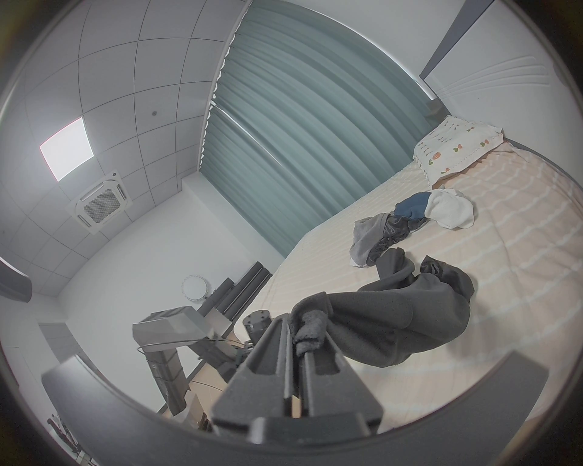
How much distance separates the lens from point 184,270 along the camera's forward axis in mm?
2659

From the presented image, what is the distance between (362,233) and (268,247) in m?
2.798

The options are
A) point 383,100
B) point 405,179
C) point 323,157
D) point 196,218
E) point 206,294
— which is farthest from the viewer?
point 196,218

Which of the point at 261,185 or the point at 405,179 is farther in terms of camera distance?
the point at 261,185

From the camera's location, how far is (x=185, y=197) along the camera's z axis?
3.125m

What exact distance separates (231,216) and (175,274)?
159.9cm

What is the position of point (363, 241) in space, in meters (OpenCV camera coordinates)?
(0.281, 0.033, 0.581)

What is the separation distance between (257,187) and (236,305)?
6.768ft

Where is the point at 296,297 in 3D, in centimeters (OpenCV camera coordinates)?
(3.2, 36.8, 85.9)

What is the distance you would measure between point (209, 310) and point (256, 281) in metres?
1.014

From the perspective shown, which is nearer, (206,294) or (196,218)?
(206,294)

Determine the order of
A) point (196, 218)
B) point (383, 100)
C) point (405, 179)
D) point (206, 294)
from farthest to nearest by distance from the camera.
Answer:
point (196, 218) → point (206, 294) → point (383, 100) → point (405, 179)

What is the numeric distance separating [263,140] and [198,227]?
89.93 inches

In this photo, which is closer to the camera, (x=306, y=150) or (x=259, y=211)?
(x=306, y=150)

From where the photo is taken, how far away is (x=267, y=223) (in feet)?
9.604

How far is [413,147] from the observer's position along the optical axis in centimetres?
111.5

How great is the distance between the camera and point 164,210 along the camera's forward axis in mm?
2809

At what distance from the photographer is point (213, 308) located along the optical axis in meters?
2.637

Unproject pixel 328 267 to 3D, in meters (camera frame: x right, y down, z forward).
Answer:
(0.210, 0.192, 0.853)

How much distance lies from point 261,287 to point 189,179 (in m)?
2.715

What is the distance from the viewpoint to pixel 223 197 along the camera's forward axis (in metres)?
3.162

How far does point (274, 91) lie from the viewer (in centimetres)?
139.8

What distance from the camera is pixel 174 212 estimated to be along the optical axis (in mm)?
2910
